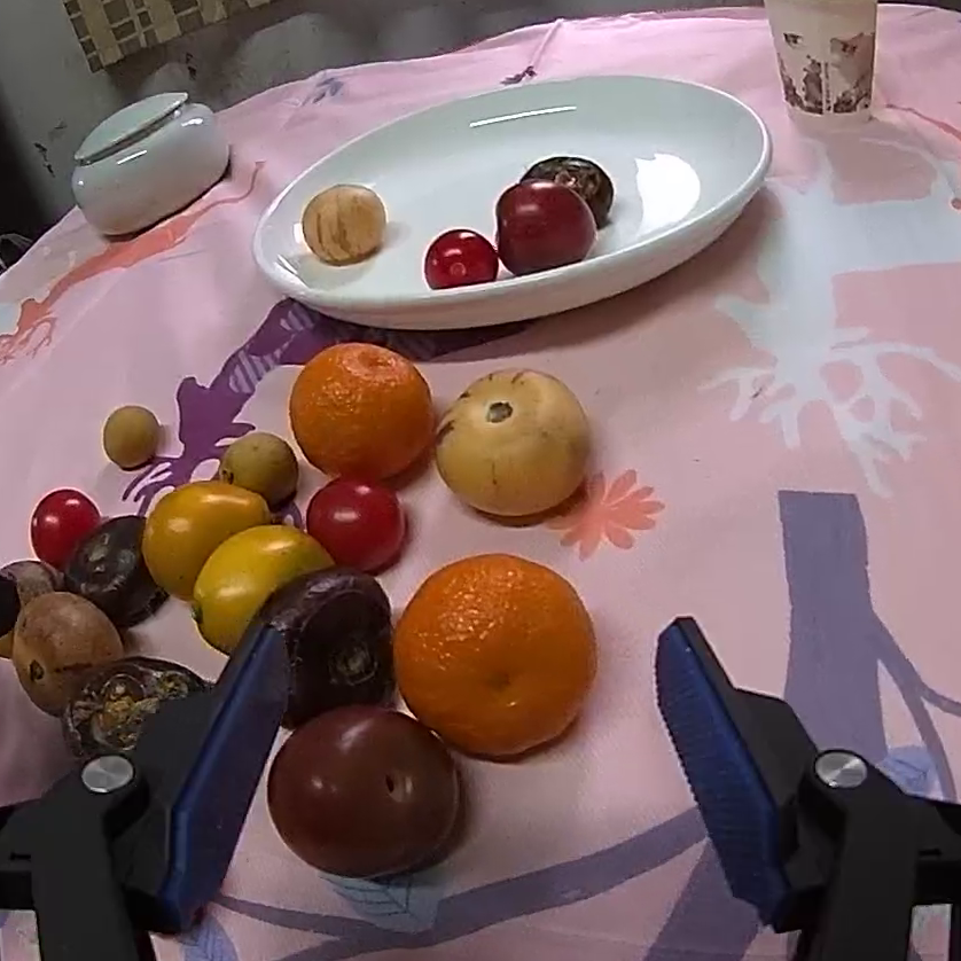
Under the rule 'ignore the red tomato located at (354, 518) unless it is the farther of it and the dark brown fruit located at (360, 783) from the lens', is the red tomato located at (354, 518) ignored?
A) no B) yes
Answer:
A) no
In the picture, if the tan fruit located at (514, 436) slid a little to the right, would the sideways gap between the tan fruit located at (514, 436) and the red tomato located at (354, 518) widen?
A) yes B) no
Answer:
A) yes
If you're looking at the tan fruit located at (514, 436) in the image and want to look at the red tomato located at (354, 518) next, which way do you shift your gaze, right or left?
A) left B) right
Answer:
A) left
